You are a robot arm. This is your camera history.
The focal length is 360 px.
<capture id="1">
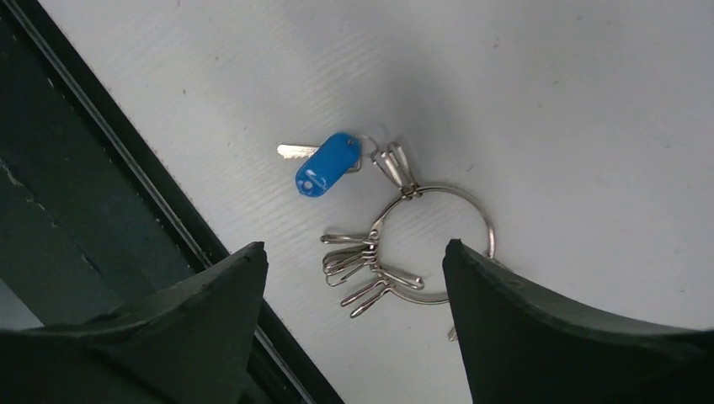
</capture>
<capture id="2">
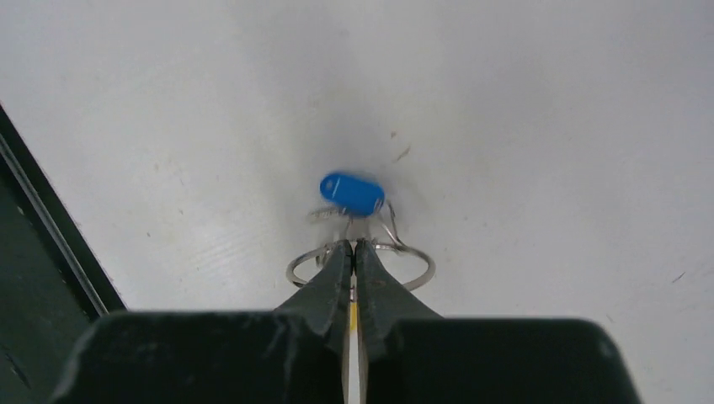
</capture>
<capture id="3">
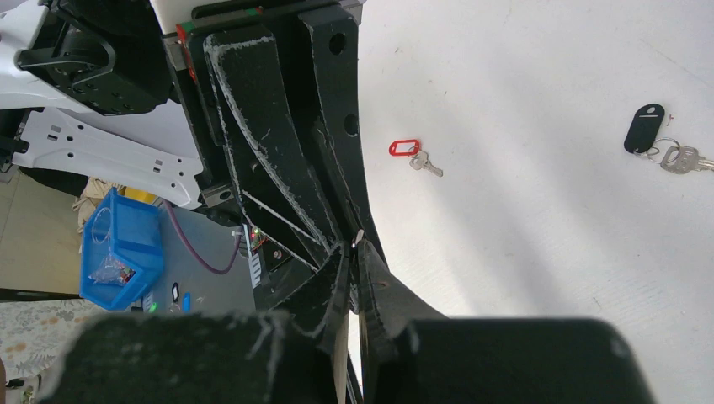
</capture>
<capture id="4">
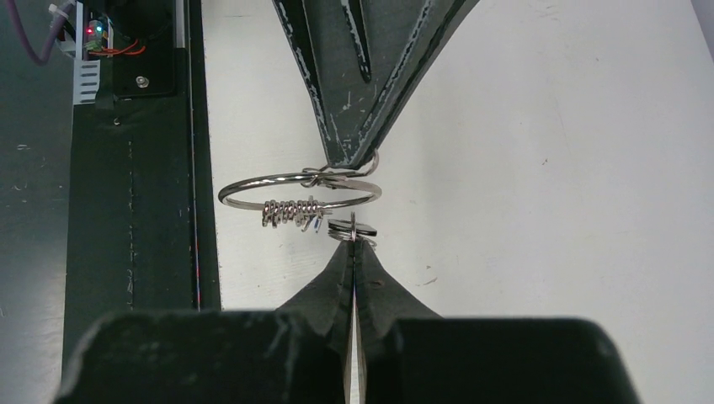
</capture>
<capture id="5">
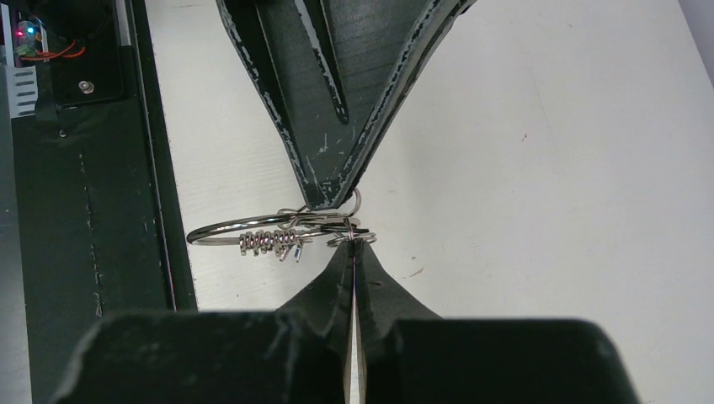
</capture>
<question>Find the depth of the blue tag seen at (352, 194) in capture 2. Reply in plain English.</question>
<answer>It's roughly 26.3 cm from the lens.</answer>
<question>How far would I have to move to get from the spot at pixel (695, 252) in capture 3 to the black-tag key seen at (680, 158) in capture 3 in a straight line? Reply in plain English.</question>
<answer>About 8.0 cm apart.</answer>
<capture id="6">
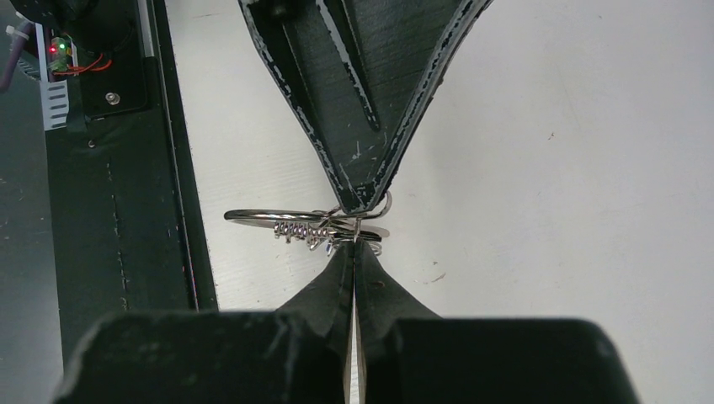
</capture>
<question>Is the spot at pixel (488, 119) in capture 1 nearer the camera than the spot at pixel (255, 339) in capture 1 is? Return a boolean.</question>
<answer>true</answer>
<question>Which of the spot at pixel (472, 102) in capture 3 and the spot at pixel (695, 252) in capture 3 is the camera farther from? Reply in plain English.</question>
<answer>The spot at pixel (472, 102) in capture 3 is further.</answer>
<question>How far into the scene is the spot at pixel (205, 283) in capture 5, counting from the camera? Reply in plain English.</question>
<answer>It's roughly 37.3 cm from the lens.</answer>
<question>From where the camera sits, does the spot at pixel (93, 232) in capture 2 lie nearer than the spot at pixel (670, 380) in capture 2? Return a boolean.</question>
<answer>true</answer>
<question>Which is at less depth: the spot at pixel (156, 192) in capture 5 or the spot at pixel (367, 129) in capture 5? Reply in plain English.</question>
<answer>The spot at pixel (367, 129) in capture 5 is closest.</answer>
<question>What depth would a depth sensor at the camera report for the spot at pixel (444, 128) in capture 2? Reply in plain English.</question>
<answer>Its depth is about 27.0 cm.</answer>
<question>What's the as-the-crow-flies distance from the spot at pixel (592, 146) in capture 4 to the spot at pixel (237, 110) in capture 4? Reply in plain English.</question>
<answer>They're about 45.3 cm apart.</answer>
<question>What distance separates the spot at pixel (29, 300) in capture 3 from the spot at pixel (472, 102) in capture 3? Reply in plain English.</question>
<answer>My estimate is 258.9 cm.</answer>
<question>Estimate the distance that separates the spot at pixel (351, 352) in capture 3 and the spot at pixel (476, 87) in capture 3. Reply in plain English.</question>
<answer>43.5 cm or so.</answer>
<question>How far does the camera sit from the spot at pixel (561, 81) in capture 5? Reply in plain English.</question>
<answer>46.4 cm, roughly.</answer>
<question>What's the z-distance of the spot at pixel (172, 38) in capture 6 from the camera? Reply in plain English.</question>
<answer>Approximately 42.5 cm.</answer>
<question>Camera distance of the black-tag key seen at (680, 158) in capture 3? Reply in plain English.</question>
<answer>Around 30.5 cm.</answer>
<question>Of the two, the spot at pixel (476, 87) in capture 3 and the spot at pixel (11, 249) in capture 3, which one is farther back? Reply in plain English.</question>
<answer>the spot at pixel (11, 249) in capture 3</answer>
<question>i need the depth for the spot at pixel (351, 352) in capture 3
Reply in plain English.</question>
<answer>About 8.5 cm.</answer>
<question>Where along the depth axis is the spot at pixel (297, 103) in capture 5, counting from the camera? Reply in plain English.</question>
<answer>Approximately 12.3 cm.</answer>
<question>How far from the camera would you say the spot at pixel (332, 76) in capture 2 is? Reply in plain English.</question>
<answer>Estimated at 25.6 cm.</answer>
